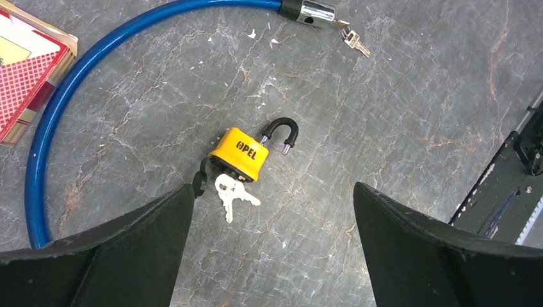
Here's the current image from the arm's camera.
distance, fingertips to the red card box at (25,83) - 8.3in
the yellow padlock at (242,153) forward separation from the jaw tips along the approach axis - 3.3in
